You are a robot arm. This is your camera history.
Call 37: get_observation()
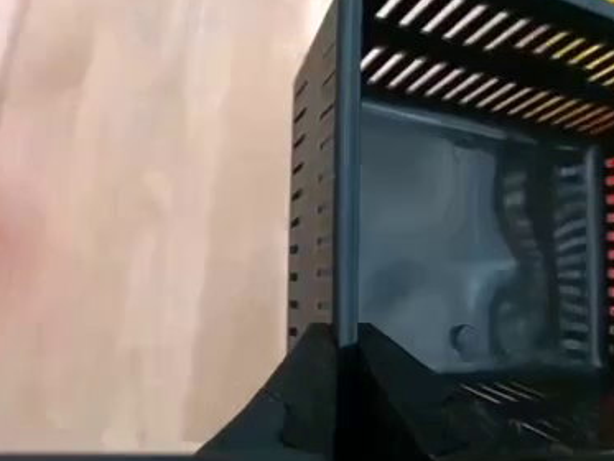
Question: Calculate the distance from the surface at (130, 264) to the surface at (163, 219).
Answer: approximately 33 mm

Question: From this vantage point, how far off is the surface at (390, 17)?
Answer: approximately 155 mm

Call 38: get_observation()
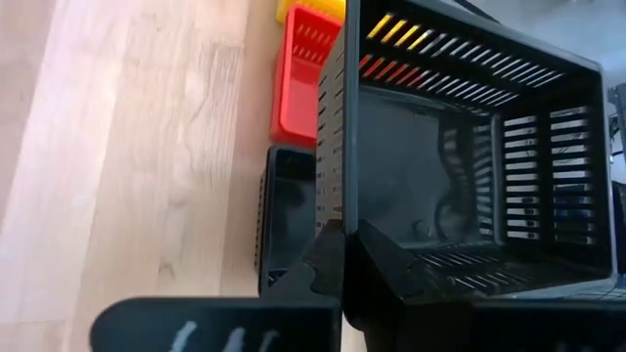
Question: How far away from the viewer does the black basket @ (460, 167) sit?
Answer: approximately 209 mm

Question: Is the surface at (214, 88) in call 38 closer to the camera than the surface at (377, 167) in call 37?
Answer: no

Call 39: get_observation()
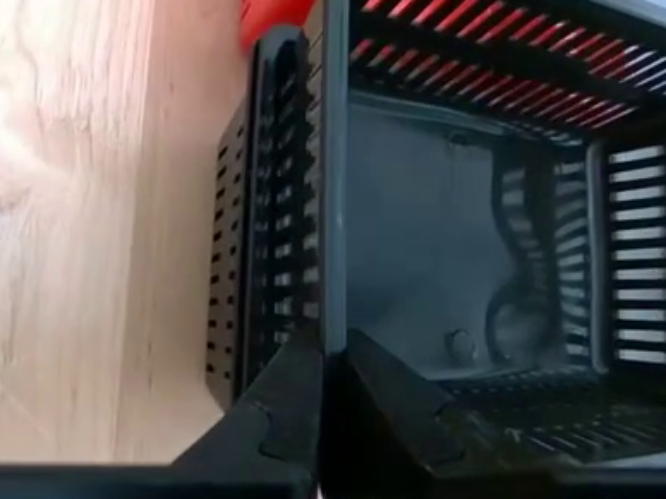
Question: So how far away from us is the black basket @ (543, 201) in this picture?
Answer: approximately 227 mm

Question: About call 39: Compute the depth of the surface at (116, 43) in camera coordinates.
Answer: approximately 173 mm

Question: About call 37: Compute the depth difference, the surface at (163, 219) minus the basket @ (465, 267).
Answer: approximately 128 mm

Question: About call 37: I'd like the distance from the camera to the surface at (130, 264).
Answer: approximately 314 mm

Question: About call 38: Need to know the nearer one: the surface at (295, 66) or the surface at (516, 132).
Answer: the surface at (516, 132)

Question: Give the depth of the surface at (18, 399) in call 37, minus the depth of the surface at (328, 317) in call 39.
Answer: 187 mm

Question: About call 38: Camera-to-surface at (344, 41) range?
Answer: approximately 115 mm

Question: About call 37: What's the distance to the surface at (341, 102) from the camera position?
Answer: approximately 112 mm

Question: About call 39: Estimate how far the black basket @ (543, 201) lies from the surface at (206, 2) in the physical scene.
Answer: approximately 147 mm

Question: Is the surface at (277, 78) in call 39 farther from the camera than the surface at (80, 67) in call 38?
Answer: no

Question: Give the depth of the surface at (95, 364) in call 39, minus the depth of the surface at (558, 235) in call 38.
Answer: -29 mm

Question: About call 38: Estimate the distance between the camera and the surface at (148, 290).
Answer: approximately 230 mm

